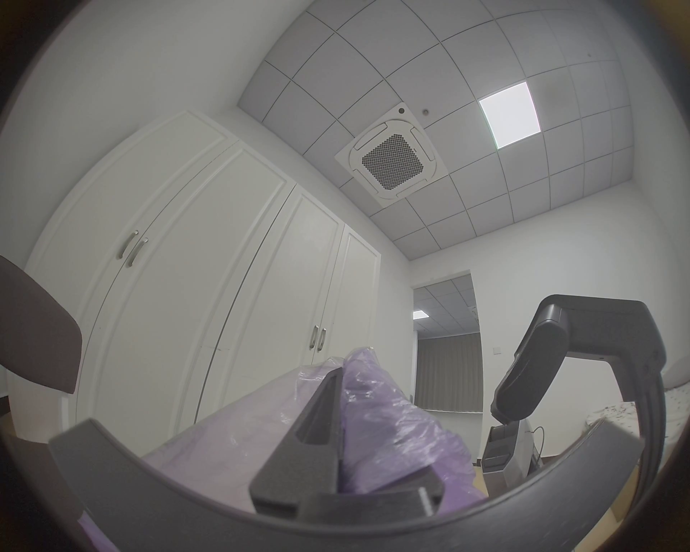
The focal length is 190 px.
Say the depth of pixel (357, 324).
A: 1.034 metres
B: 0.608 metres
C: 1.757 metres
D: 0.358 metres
A
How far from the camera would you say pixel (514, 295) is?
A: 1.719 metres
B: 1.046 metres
A
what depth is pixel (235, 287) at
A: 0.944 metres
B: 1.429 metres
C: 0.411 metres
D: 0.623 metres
D
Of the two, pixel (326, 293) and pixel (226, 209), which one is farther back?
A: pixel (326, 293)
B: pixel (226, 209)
A
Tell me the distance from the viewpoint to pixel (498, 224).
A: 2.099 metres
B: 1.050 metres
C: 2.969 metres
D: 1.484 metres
A
